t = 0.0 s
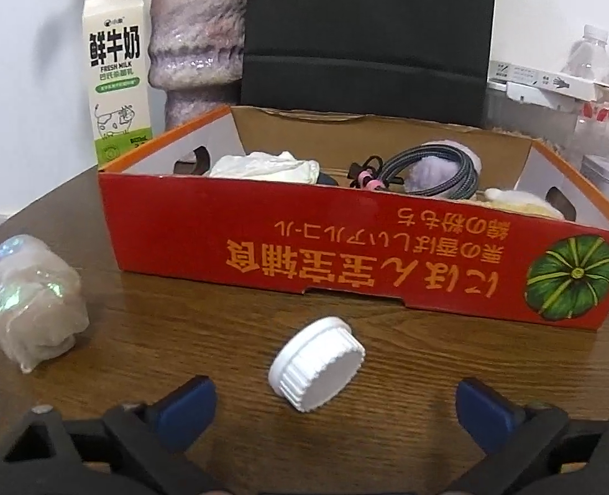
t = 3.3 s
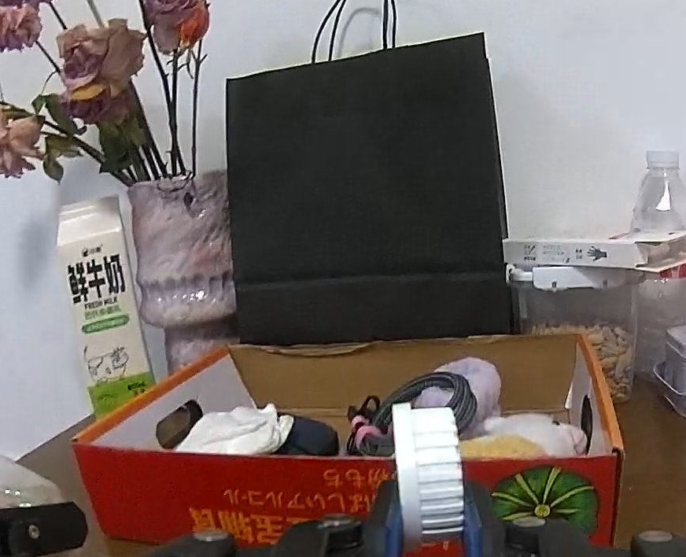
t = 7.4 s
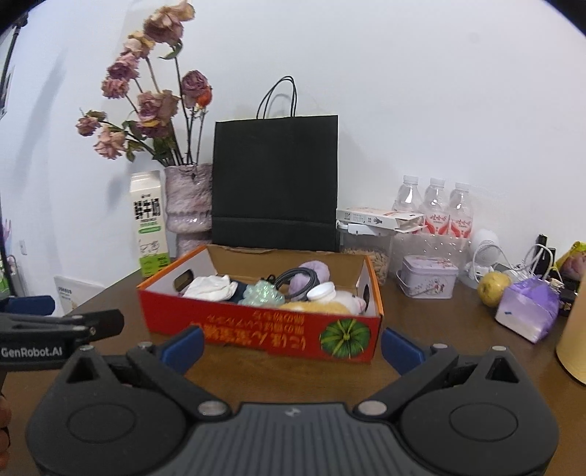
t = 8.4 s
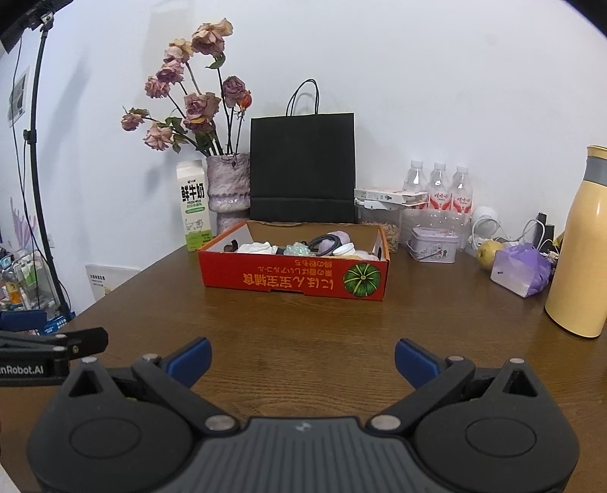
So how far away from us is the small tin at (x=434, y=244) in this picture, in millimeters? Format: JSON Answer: {"answer_mm": 583}
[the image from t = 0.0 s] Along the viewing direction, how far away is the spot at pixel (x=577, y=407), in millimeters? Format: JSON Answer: {"answer_mm": 160}
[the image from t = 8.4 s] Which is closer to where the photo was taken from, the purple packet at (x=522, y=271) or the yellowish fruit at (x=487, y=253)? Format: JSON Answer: {"answer": "purple packet"}
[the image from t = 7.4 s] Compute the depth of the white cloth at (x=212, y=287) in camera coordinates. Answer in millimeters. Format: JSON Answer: {"answer_mm": 371}
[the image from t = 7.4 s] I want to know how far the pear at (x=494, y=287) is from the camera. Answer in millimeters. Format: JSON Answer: {"answer_mm": 402}
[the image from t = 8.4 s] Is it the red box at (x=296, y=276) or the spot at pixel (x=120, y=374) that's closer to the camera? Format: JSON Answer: {"answer": "spot at pixel (x=120, y=374)"}
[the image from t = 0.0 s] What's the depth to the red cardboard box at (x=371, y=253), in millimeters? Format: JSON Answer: {"answer_mm": 217}
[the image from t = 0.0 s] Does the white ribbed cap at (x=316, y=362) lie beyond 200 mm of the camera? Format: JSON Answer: {"answer": false}
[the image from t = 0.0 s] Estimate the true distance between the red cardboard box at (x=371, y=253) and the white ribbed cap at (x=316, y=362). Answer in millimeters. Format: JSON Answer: {"answer_mm": 85}
